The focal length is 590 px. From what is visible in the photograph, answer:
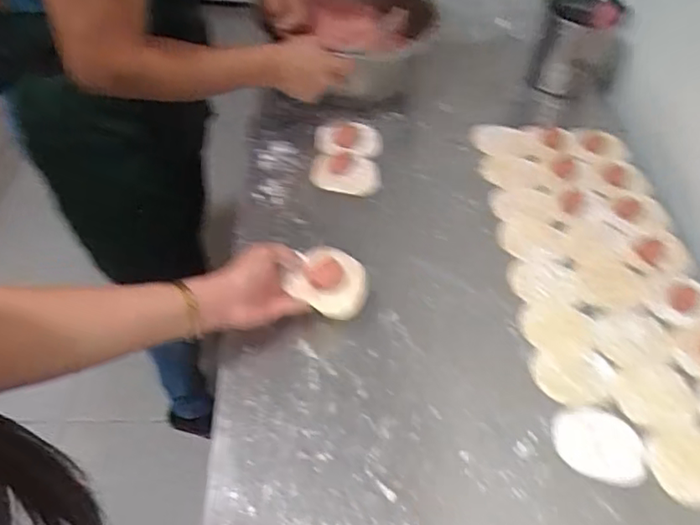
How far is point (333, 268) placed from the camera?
0.630 metres

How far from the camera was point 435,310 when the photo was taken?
2.255ft

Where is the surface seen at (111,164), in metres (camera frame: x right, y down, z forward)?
(-0.351, -0.144, 0.862)

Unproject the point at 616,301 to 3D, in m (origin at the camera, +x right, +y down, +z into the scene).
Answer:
(0.323, 0.047, 0.711)

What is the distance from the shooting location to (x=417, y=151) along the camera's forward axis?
0.847 m

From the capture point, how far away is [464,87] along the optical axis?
0.993 metres

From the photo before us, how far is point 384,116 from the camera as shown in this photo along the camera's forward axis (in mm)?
905

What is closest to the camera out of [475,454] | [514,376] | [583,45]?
[475,454]

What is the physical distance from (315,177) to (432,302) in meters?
0.249

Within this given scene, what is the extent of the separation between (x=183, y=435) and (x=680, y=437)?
106.5cm

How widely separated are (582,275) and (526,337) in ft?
0.433

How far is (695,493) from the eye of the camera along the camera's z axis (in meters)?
0.565

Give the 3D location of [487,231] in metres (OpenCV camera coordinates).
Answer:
(0.180, -0.041, 0.766)

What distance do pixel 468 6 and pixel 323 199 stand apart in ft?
1.700

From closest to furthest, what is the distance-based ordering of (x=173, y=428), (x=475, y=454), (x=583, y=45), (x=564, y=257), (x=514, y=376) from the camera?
(x=475, y=454) < (x=514, y=376) < (x=564, y=257) < (x=583, y=45) < (x=173, y=428)

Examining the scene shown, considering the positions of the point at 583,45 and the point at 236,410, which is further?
the point at 583,45

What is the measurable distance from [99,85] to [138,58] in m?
0.073

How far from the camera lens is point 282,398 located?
0.596 metres

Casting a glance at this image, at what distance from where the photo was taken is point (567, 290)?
0.717 m

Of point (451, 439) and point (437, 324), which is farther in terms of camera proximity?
point (437, 324)

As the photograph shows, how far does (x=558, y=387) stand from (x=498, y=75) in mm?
586

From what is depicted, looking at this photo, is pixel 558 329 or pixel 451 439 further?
pixel 558 329

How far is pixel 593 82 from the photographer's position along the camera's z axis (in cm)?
99.0
